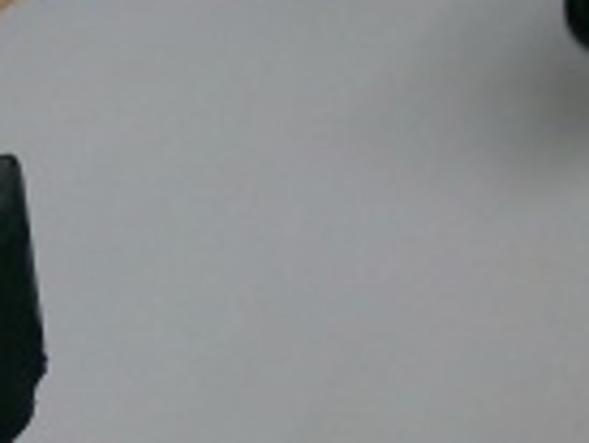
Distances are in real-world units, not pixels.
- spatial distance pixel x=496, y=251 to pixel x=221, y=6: 0.237 m
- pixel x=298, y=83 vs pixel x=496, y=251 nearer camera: Pixel x=496, y=251
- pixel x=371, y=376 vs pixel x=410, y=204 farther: Pixel x=410, y=204
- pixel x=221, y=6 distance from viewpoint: 0.467 m
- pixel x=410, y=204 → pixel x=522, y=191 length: 0.037 m
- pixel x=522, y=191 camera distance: 0.303 m
